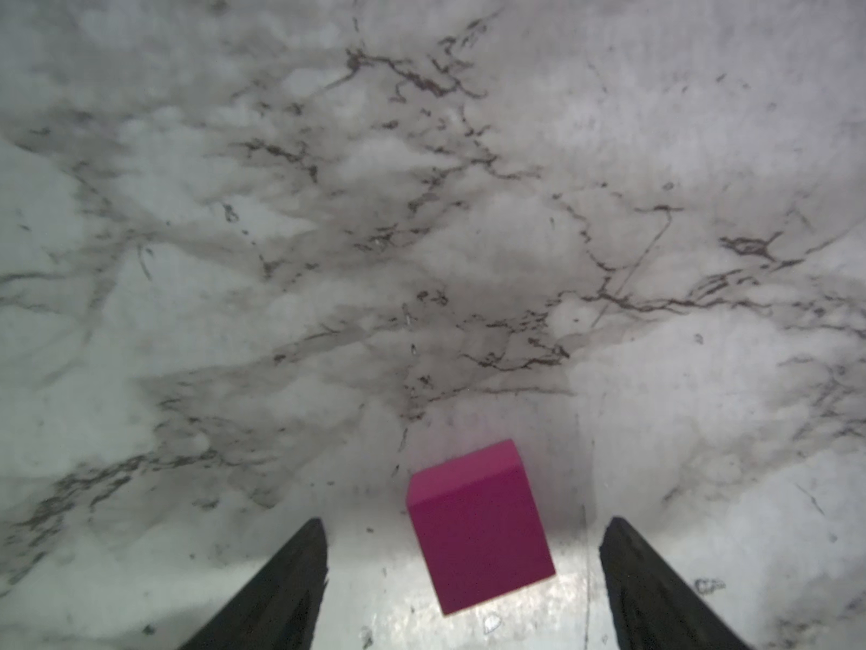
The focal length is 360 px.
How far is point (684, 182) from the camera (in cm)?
9.9
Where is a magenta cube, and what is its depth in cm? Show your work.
Location: (471, 502)
Edges: (420, 546), (536, 507)
Apparent size = √((536 − 420)² + (546 − 507)²) = 122 px
Actual size ≈ 2.9 cm
Depth = focal length × actual size ÷ apparent size = 360 × 2.9 ÷ 122 = 8.6 cm
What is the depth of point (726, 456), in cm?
10.5
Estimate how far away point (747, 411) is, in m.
0.104
